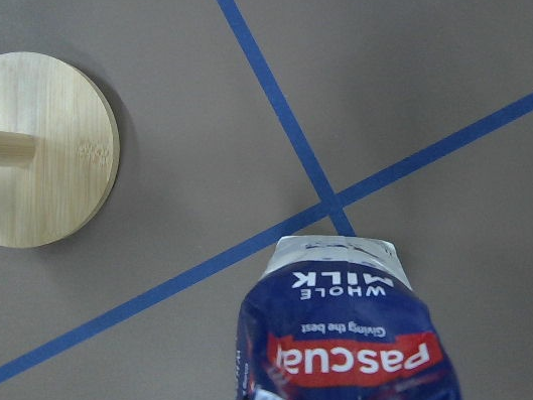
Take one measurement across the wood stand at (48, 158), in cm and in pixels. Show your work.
Actual size ≈ 12.0 cm
Edges: (48, 56), (48, 243)
Size in the image = 243 − 56 = 187 px
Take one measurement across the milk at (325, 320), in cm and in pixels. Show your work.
Actual size ≈ 6.8 cm
Edges: (238, 320), (431, 320)
Size in the image = 431 − 238 = 193 px
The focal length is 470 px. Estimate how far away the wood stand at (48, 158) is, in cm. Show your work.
Distance from the camera = focal length × actual size ÷ size in the image = 470 × 12.0 ÷ 187 = 30.2 cm
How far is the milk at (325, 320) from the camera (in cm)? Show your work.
Distance from the camera = focal length × actual size ÷ size in the image = 470 × 6.8 ÷ 193 = 16.6 cm
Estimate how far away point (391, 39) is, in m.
0.300
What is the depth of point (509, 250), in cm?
29.5
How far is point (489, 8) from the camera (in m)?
0.296
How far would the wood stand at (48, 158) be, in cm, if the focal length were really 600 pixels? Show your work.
Distance from the camera = focal length × actual size ÷ size in the image = 600 × 12.0 ÷ 187 = 38.5 cm
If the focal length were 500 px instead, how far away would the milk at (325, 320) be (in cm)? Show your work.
Distance from the camera = focal length × actual size ÷ size in the image = 500 × 6.8 ÷ 193 = 17.6 cm
